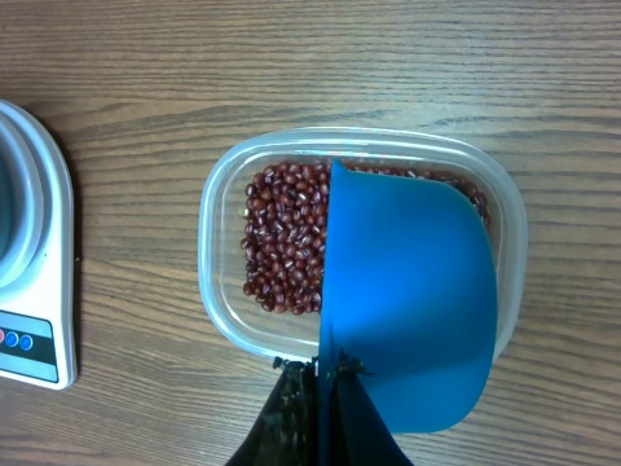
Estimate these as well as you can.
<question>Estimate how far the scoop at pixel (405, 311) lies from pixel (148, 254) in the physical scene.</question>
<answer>10.3 inches.</answer>
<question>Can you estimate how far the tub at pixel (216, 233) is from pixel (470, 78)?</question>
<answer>6.8 inches.</answer>
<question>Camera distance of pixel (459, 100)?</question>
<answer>9.7 inches.</answer>
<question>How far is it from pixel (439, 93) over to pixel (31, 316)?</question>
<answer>13.3 inches.</answer>
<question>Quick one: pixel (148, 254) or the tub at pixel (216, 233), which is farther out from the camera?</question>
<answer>Pixel (148, 254).</answer>
